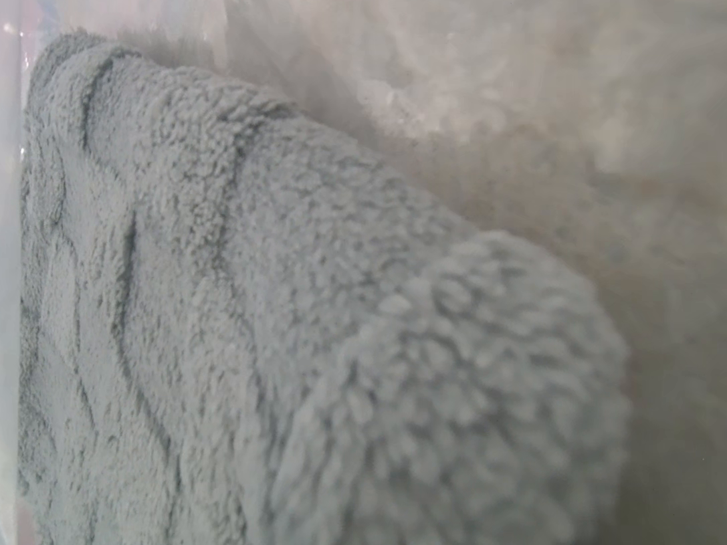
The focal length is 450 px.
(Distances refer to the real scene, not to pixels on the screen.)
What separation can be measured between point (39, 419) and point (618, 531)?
28.3 cm

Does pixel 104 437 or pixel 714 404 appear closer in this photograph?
pixel 714 404

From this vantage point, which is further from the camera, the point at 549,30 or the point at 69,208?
the point at 69,208

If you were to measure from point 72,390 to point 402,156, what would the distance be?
6.93 inches

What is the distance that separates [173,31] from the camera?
9.00 inches

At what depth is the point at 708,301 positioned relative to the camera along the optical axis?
73 millimetres

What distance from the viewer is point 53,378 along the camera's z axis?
0.215 metres

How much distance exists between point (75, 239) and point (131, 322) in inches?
2.42

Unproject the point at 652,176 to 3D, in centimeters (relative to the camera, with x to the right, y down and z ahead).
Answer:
(4.8, -1.5, 7.8)

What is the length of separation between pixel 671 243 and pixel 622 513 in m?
0.043

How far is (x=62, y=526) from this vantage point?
0.209 m

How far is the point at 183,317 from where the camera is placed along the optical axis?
112mm

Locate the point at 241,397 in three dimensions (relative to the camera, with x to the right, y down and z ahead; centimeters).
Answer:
(-2.5, 2.4, 9.0)

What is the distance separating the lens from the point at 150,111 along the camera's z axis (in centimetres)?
12.6

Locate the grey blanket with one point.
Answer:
(277,336)

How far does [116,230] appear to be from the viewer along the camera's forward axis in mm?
143

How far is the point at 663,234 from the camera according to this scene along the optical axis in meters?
0.077

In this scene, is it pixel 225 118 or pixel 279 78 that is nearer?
pixel 225 118
